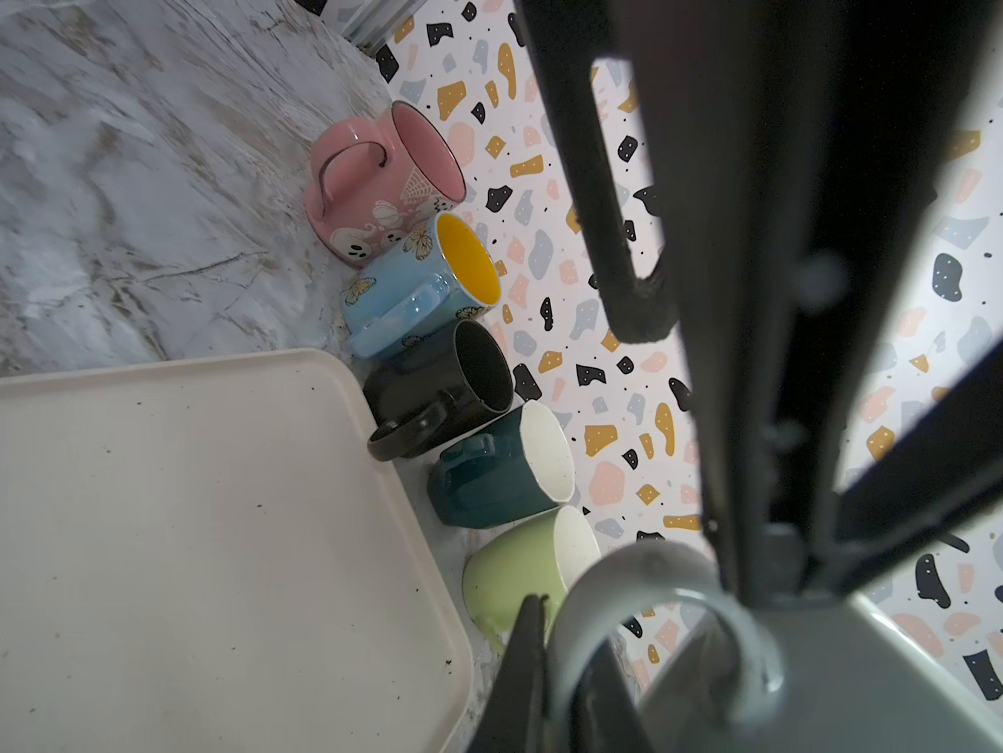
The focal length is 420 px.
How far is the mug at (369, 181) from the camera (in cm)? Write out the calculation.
True span ~ 13.7 cm
Edge pixels: (310, 220), (440, 135)
Span in pixels = sqrt((440 - 310)**2 + (220 - 135)**2) = 155 px
Depth = focal length * true span / span in pixels = 420 * 13.7 / 155 = 37.1 cm
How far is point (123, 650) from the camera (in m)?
0.180
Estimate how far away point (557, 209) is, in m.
0.581
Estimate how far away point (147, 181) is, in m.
0.266
